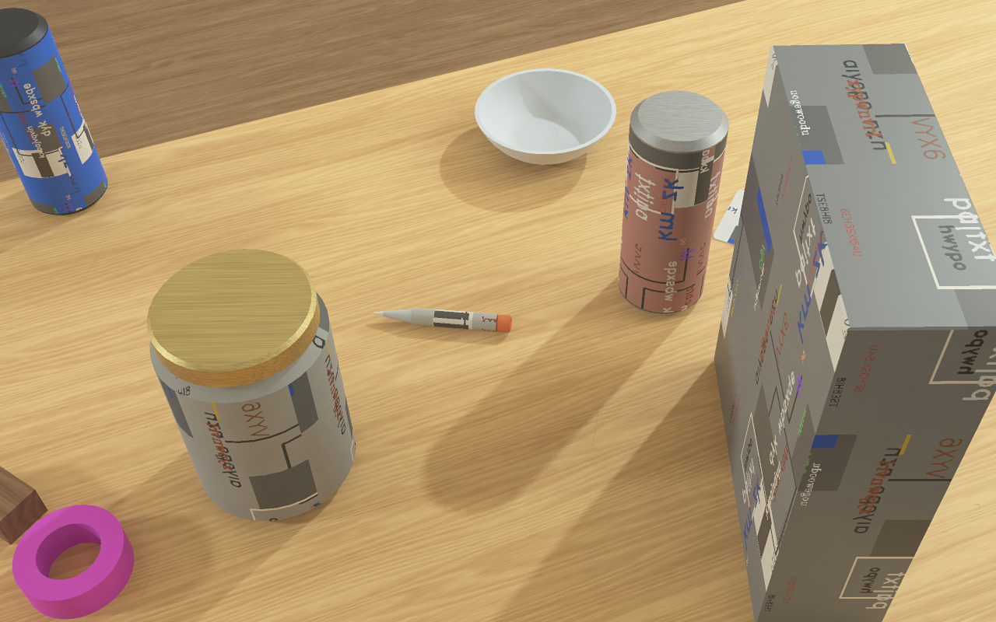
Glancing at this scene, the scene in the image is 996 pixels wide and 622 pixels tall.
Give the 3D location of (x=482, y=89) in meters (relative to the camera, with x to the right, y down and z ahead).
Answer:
(-0.012, -0.171, 0.828)

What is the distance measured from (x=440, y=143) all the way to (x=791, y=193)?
0.387 metres

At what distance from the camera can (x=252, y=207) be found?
2.433 feet

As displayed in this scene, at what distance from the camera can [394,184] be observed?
2.473 feet

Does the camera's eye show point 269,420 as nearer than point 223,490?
Yes

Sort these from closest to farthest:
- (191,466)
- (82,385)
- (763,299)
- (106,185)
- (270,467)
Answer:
(763,299)
(270,467)
(191,466)
(82,385)
(106,185)

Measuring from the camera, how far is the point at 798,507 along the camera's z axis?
443 millimetres

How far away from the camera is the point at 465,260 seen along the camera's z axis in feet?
2.298

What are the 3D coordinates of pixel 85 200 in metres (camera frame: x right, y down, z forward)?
(-0.282, -0.075, 0.737)

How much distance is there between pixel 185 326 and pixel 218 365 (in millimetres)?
31

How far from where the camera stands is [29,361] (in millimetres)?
652

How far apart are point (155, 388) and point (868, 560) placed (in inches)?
15.92

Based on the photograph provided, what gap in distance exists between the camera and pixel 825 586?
19.34 inches

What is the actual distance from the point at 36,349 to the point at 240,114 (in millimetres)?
1760

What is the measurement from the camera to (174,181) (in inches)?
30.06

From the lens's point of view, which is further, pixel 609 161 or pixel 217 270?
pixel 609 161

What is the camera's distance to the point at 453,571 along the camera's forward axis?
54.7cm
